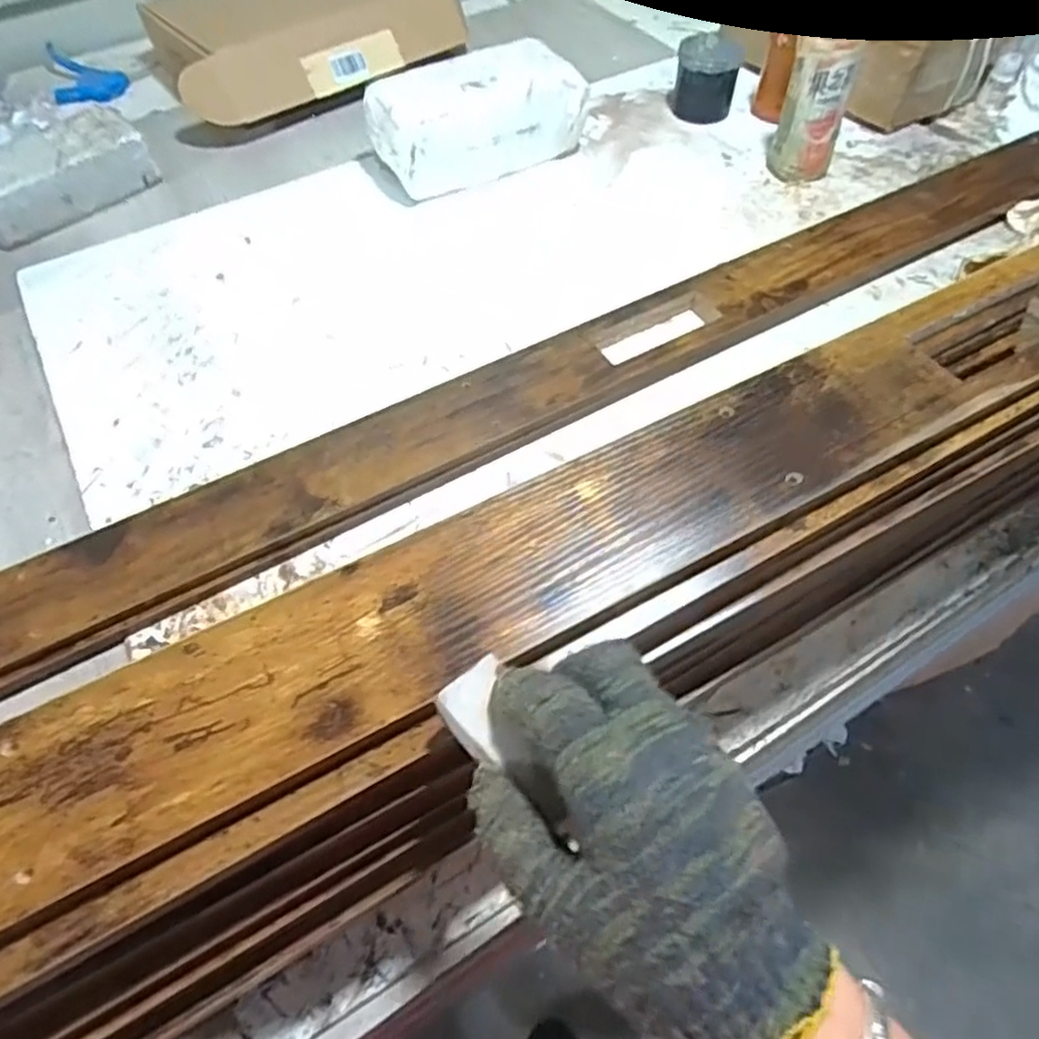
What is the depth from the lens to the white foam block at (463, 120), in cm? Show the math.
Edges: (372, 147), (588, 84)
True span parallel to the image plane ≈ 27.0 cm
Span in the image = √((588 − 372)² + (147 − 84)²) = 225 px
Focal length ≈ 700 px
Depth = focal length × true span ÷ span in the image = 700 × 27.0 ÷ 225 = 84.0 cm
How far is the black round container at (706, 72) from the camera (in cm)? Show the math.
Edges: (706, 32), (706, 124)
True span parallel to the image plane ≈ 12.1 cm
Span in the image = 124 − 32 = 92 px
Depth = focal length × true span ÷ span in the image = 700 × 12.1 ÷ 92 = 92.1 cm
